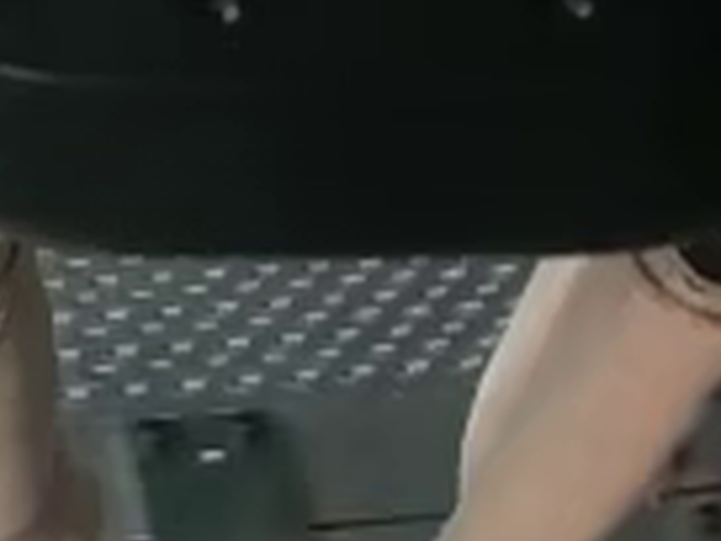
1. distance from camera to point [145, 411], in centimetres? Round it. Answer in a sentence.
The depth of point [145, 411] is 53 cm.
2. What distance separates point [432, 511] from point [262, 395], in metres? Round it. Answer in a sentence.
Taking depth into account, point [432, 511] and point [262, 395] are 0.07 m apart.
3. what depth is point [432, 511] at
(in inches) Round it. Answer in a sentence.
The estimated depth of point [432, 511] from the camera is 20 in.
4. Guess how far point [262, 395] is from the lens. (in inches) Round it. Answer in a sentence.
From the viewpoint of this photo, point [262, 395] is 21 in away.
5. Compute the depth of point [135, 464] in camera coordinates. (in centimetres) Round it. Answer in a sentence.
The distance between the lens and point [135, 464] is 50 cm.
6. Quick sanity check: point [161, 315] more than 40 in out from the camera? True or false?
false
